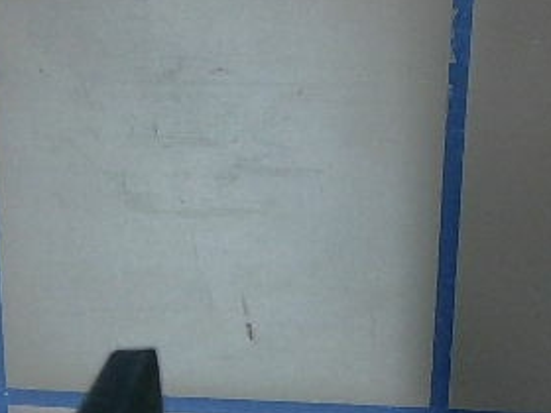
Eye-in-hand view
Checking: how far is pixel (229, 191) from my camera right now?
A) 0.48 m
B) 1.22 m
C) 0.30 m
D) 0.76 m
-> A
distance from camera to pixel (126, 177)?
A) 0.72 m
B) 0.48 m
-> B
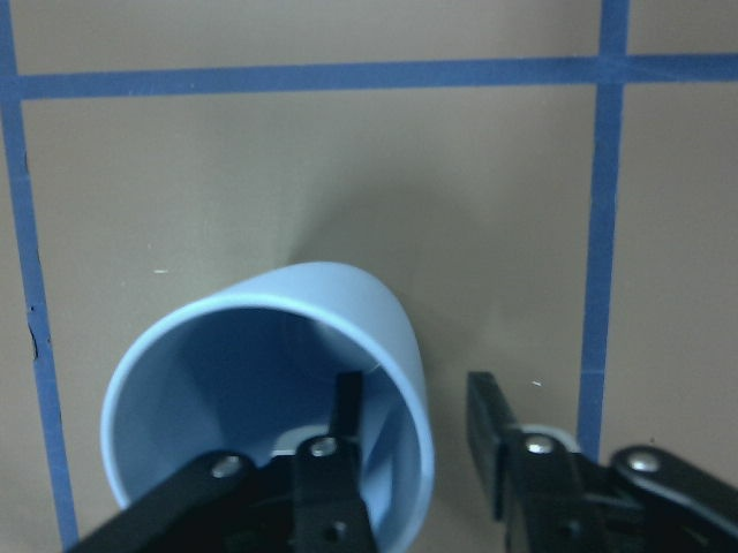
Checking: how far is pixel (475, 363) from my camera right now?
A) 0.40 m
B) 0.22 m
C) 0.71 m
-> B
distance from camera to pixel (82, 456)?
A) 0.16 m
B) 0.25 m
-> B
